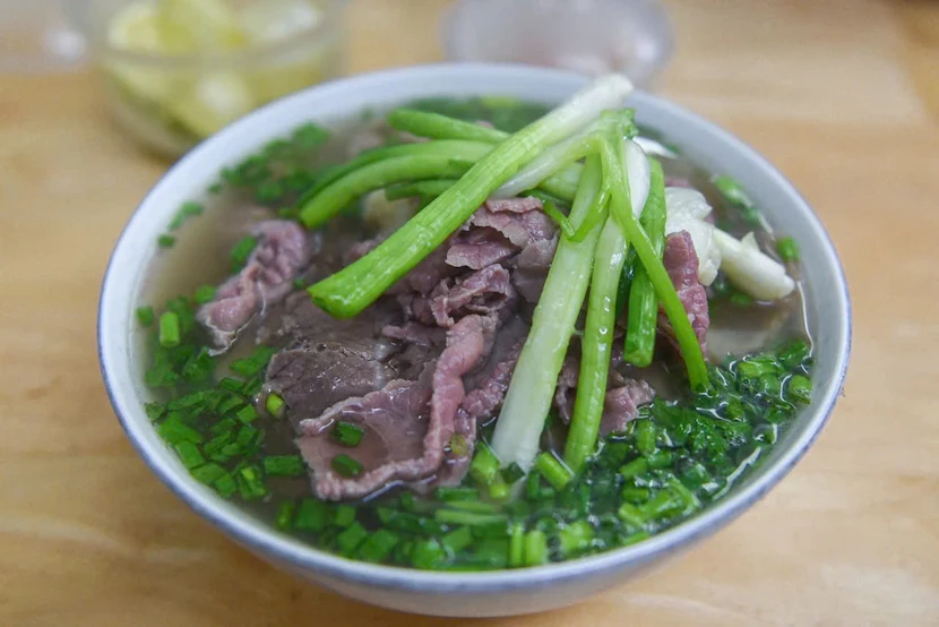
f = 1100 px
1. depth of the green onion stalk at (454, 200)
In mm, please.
I'd say 273 millimeters.
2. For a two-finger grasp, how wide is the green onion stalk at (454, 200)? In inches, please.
Close to 0.5 inches.
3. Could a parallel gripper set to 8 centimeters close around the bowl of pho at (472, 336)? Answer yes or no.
No.
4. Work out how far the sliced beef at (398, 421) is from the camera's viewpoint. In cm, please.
Depth: 26.3 centimeters.
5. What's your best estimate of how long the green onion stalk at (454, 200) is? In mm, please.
94 millimeters, roughly.
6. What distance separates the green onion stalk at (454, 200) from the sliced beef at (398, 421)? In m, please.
Around 0.056 meters.
